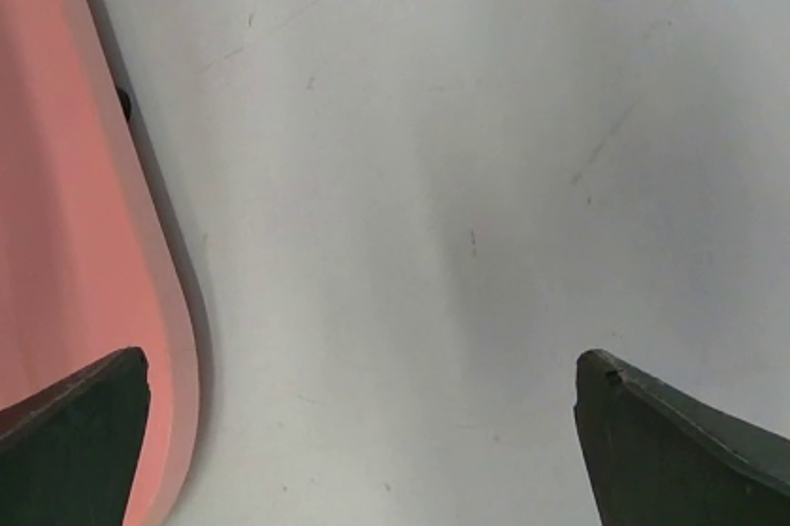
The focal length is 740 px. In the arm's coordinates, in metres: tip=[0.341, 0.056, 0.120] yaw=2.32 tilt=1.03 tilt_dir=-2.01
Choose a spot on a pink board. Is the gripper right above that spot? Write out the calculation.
Pink board: pixel (27, 257)
Spot straight below the gripper: (529, 339)
Gap right in the image: about -0.215 m
Gap up in the image: about 0.033 m
Image right, in the arm's axes = (cos(yaw), sin(yaw)) = (cos(2.32), sin(2.32)) = (-0.681, 0.732)
Image up, in the arm's axes = (-sin(yaw), cos(yaw)) = (-0.732, -0.681)
Move = gap right * image right + gap up * image up = -0.215 * (-0.681, 0.732) + 0.033 * (-0.732, -0.681) = (0.122, -0.180) m
Target = tip + move = (0.341, 0.056) + (0.122, -0.180) = (0.463, -0.124) m
Length of the move = sqrt(0.122^2 + (-0.180)^2) = 0.217 m
Lined up (within 0.02 m)? 0.217 >= 0.02, so no
